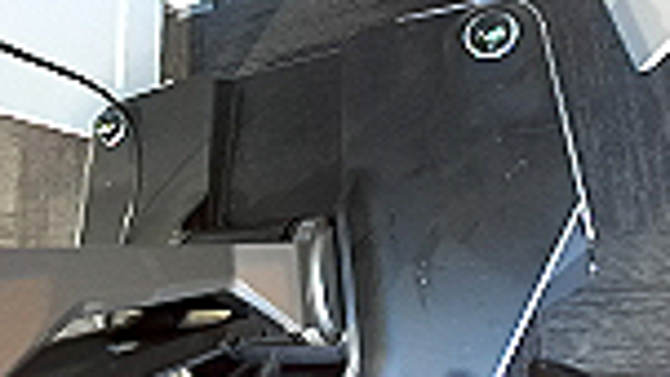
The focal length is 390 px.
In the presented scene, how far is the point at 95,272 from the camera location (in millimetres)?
173

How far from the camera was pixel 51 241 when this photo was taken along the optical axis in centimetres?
100.3

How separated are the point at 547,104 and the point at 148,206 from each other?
51.2cm

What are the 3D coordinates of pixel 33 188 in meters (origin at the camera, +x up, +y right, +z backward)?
(0.000, -0.818, -1.045)

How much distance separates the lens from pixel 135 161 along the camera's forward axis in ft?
1.863

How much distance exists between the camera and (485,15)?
1.412ft

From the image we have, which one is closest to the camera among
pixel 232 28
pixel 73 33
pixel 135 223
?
pixel 135 223

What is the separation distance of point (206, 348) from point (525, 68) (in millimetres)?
402

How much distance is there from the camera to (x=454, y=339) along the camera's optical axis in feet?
1.223

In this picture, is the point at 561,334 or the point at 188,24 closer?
the point at 561,334

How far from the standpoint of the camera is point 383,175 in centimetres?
43.6

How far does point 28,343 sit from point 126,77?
741 mm

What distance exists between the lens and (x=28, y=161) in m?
1.062

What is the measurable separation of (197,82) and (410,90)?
315 millimetres

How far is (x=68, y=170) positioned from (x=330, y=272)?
0.949m

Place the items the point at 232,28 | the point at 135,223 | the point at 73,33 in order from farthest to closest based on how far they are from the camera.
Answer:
the point at 232,28, the point at 73,33, the point at 135,223

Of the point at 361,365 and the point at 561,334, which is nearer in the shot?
the point at 361,365

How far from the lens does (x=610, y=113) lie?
0.619m

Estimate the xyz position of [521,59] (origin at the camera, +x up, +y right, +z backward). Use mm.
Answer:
(138, 200, -414)

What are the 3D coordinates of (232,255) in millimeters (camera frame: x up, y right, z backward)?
(-47, -72, -274)

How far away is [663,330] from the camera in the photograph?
1.829ft

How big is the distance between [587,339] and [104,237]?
0.736 meters

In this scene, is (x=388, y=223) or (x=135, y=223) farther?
(x=135, y=223)
